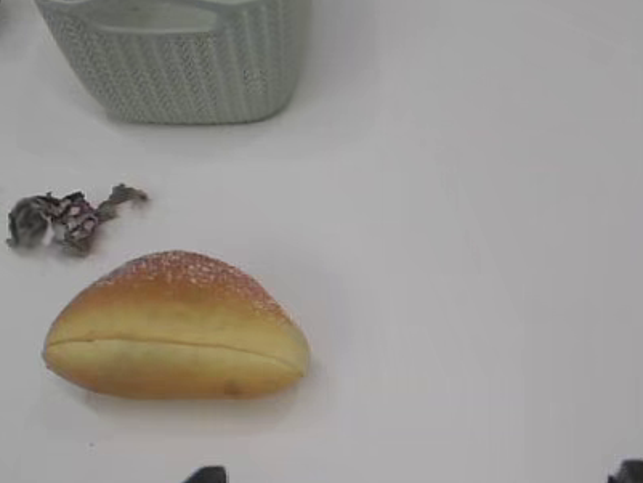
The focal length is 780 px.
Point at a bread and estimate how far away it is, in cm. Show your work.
Pixel: (177, 326)
Endpoints: (52, 325), (295, 325)
Span in the image = 295 − 52 = 243 px
Real span ≈ 10.6 cm
Depth = focal length × real span / span in the image = 780 × 10.6 / 243 = 34.0 cm
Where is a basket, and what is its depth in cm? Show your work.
Pixel: (173, 45)
Endpoints: (58, 44), (303, 44)
Span in the image = 303 − 58 = 245 px
Real span ≈ 13.9 cm
Depth = focal length × real span / span in the image = 780 × 13.9 / 245 = 44.3 cm
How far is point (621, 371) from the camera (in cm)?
39.6
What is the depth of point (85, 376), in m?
0.352
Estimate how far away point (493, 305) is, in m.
0.421
